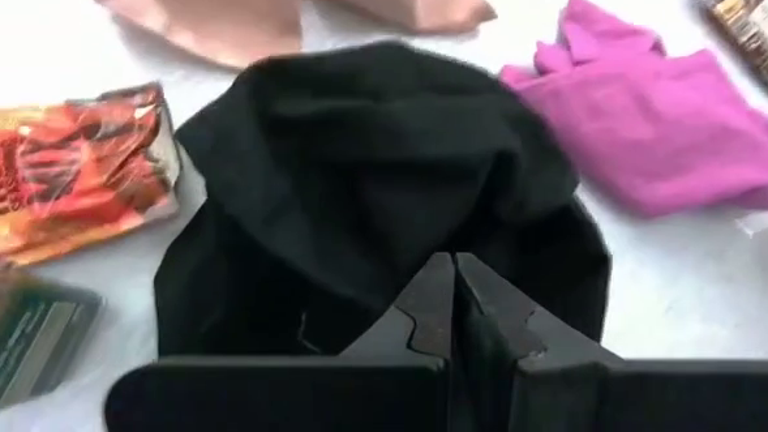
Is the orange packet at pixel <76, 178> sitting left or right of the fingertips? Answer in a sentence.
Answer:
The lateral correction needed for the orange packet at pixel <76, 178> is to the left.
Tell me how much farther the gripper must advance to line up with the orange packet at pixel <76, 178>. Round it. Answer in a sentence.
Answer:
To be level with the orange packet at pixel <76, 178>, the gripper must still advance 8 cm.
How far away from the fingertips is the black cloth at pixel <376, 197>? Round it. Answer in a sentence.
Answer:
From the fingertips, the distance to the black cloth at pixel <376, 197> comes to 6 cm.
